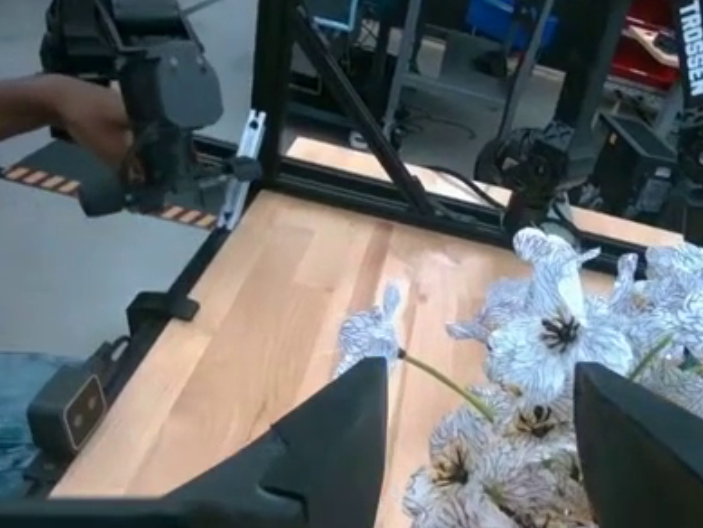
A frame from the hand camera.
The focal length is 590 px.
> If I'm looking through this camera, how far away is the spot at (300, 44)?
Roughly 69.3 cm
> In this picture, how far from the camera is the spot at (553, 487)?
Roughly 14.1 cm
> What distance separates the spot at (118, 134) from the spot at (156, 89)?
Roughly 5.7 cm
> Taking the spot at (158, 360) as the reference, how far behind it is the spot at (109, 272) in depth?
Roughly 142.4 cm
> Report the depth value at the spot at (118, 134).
Roughly 47.8 cm
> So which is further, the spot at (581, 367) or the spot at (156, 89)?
The spot at (156, 89)
